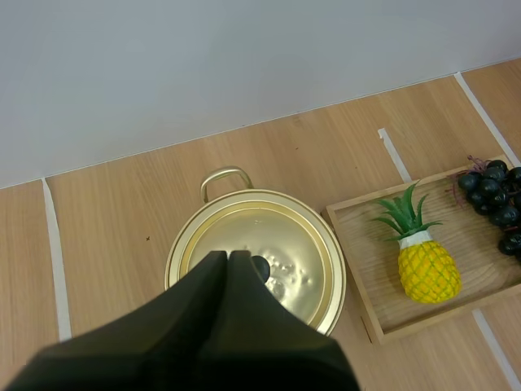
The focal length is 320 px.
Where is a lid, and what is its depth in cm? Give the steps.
Position in the image: (266, 223)
Edges: (186, 223), (344, 269)
Span in pixels = sqrt((344 - 186)**2 + (269 - 223)**2) = 165 px
True span ~ 16.1 cm
Depth = focal length * true span / span in pixels = 320 * 16.1 / 165 = 31.2 cm
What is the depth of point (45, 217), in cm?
38.4
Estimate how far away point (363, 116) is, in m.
0.462
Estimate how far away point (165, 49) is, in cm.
28.4
